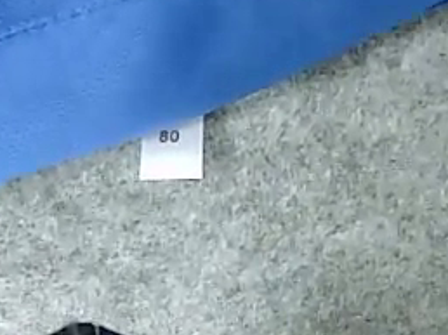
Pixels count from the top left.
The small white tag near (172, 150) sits 179 millimetres from the camera.
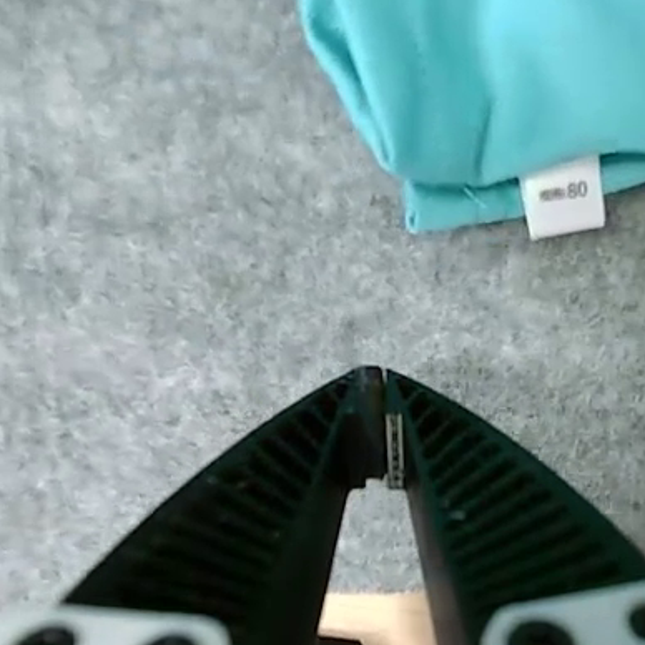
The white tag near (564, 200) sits 141 millimetres from the camera.
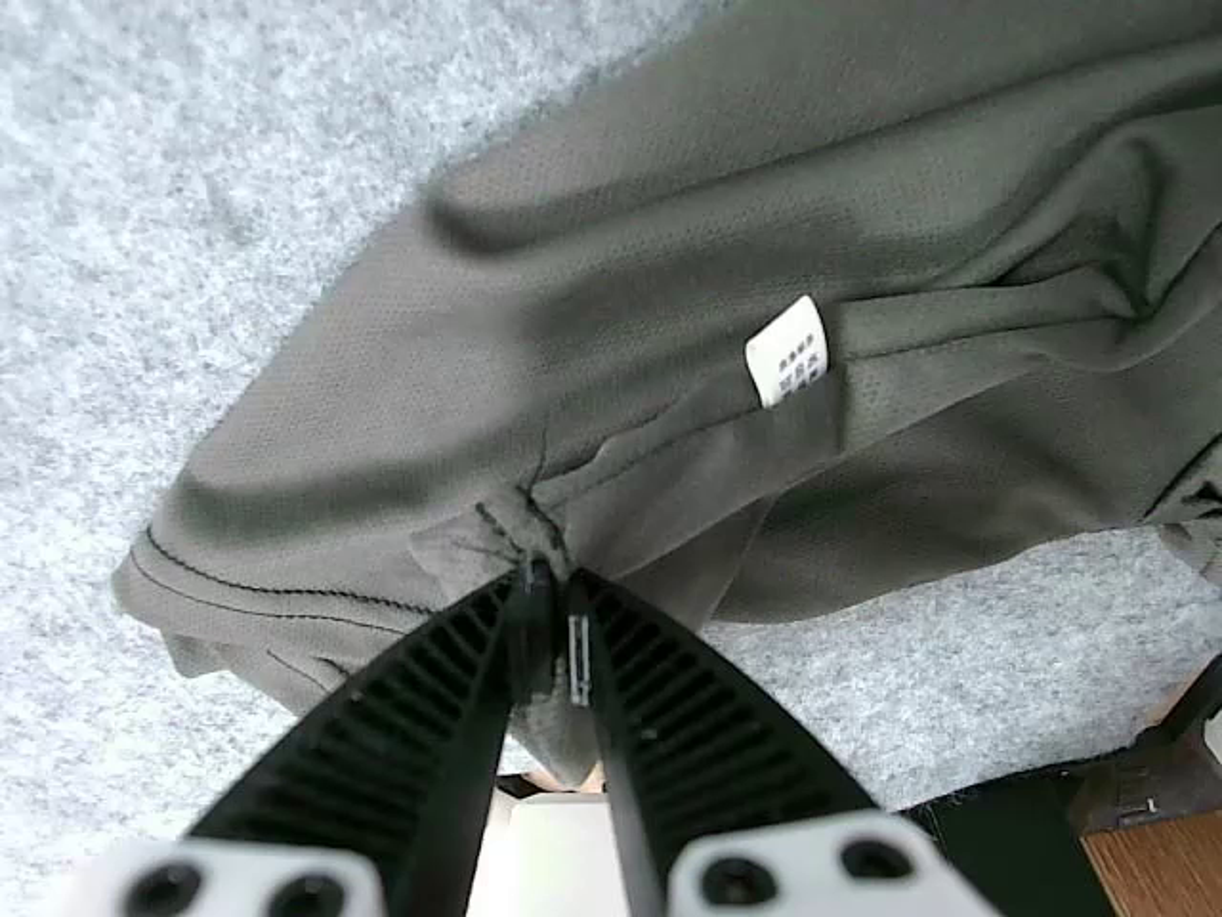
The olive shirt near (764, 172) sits 154 millimetres from the camera.
